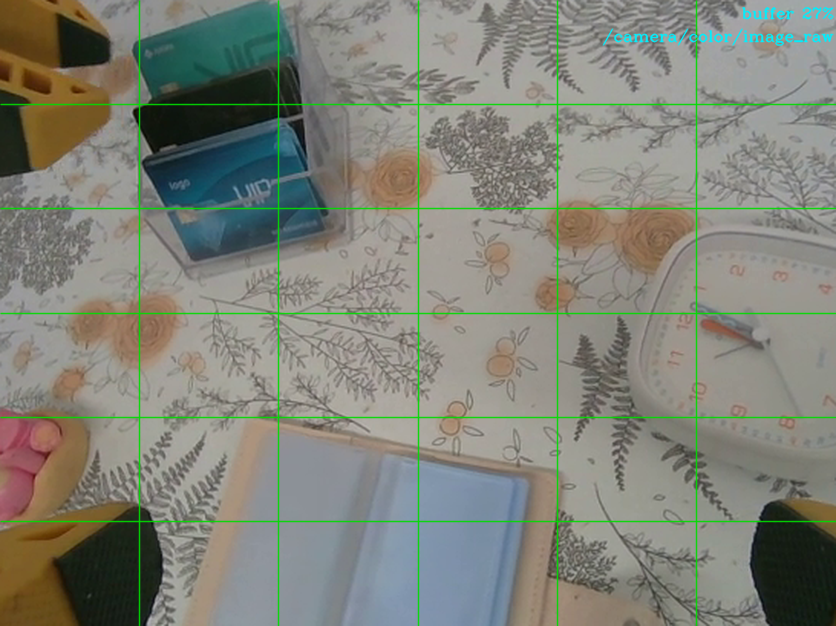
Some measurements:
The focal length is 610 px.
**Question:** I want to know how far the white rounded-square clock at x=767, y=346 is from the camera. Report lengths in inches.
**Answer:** 9.1 inches

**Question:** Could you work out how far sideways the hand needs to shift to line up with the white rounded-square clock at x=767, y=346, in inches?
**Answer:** Right: 4.7 inches

